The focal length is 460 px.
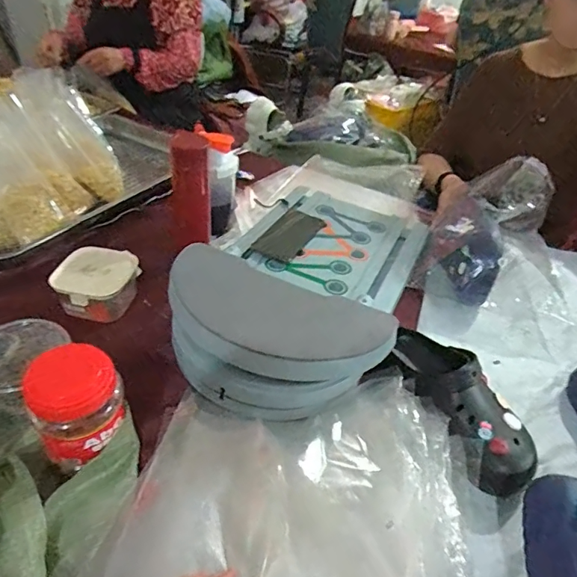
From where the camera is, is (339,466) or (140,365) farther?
(140,365)

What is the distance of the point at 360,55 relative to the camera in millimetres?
2480

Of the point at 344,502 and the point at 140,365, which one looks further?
the point at 140,365

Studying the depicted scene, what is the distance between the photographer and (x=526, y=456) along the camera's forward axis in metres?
0.536

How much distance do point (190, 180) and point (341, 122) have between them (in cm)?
71.1

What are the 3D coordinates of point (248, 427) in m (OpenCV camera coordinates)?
(-0.051, 0.177, 0.583)

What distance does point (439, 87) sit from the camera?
2434 mm

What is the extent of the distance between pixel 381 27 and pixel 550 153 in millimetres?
1779

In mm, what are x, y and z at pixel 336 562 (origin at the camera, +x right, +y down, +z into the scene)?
(49, 279, 464)

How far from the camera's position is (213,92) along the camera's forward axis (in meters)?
2.169

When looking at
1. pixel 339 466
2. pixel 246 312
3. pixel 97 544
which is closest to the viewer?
pixel 97 544

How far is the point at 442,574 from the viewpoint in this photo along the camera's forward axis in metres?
0.449

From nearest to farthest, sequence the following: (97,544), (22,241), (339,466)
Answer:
(97,544) < (339,466) < (22,241)

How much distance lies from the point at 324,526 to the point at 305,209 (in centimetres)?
57.7

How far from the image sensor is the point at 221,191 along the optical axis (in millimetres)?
823

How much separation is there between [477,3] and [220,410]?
1.915 meters

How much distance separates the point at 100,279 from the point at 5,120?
16.12 inches

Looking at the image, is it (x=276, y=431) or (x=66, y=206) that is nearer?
(x=276, y=431)

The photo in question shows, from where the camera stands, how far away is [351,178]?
3.725ft

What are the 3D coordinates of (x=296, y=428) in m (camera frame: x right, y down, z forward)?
(0.010, 0.179, 0.582)

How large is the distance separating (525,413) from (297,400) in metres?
0.329

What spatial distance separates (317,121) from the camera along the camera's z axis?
133.5cm

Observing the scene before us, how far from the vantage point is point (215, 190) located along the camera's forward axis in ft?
2.671
